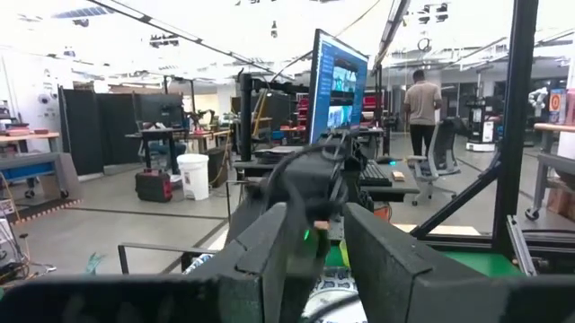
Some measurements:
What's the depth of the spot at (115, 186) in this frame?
Maybe 4807 millimeters.
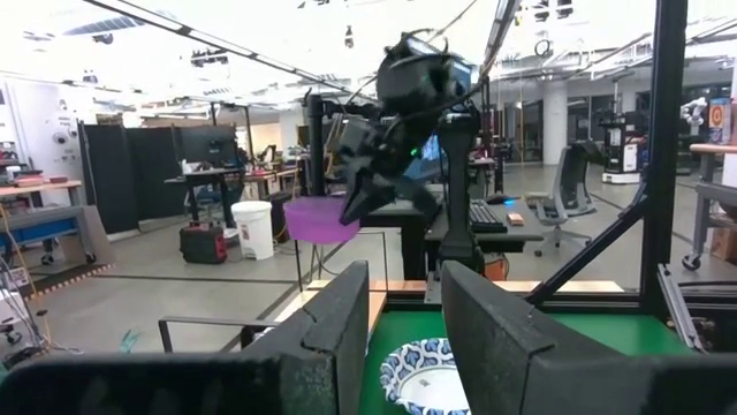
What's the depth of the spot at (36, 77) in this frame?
Maybe 4676 millimeters.
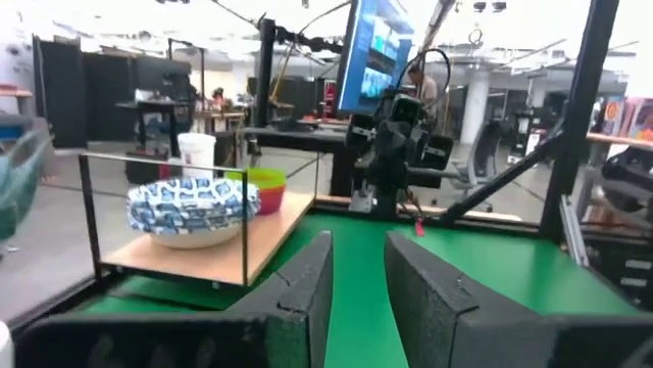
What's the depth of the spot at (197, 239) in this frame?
Maybe 421 millimeters.
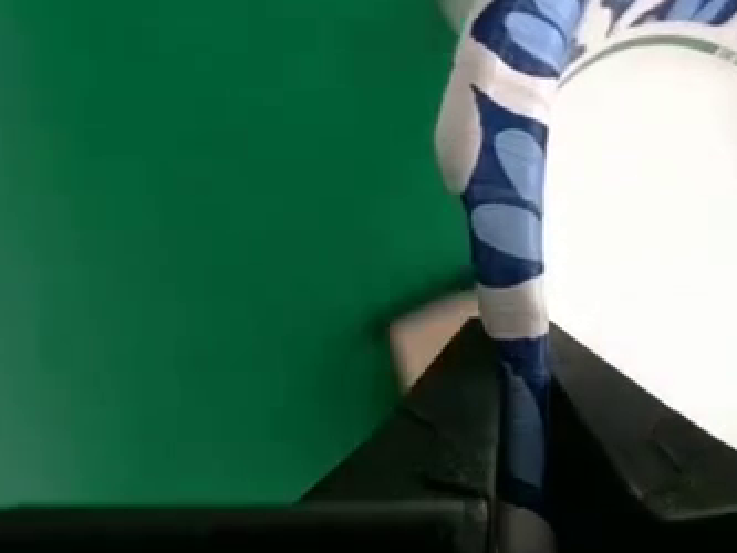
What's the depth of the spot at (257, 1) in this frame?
Maybe 439 millimeters.
